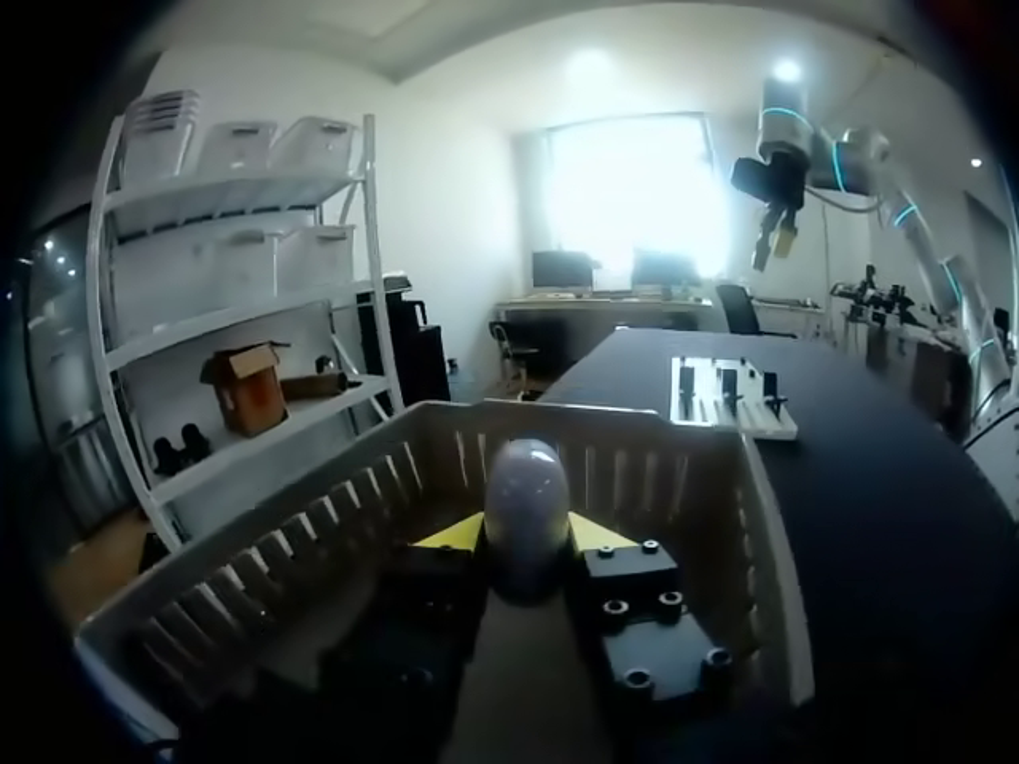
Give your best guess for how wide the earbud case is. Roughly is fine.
About 25 millimetres
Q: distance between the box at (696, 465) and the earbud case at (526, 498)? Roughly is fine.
About 143 millimetres
